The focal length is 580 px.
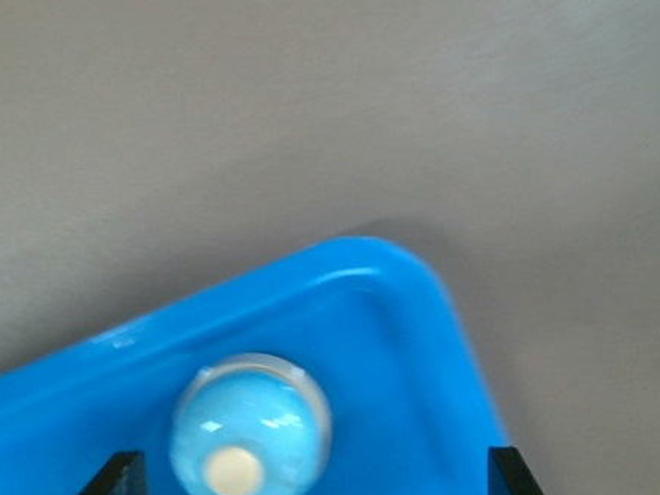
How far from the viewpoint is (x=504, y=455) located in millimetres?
138

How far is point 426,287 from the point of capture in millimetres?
211

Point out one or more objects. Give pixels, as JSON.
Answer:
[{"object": "tray", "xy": [411, 336]}]

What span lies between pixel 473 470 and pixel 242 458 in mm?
88

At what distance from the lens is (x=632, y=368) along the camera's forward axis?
24.2cm

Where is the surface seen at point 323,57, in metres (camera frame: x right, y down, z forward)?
(-0.003, -0.077, 0.236)

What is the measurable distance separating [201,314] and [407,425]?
0.102 metres

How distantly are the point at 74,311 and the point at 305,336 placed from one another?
0.101m

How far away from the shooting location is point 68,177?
0.249 meters

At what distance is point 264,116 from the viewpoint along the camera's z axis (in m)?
0.240

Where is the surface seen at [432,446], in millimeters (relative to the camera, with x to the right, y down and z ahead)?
(45, 87, 250)

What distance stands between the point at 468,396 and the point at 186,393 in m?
0.116

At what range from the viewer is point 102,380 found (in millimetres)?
256

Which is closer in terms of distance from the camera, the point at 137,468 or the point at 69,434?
the point at 137,468

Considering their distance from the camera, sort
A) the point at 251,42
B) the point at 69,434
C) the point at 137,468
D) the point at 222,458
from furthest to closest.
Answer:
1. the point at 69,434
2. the point at 251,42
3. the point at 222,458
4. the point at 137,468

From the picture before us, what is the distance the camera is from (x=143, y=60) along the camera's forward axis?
0.241 m

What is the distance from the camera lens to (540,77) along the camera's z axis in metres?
0.231

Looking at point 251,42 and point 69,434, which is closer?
point 251,42
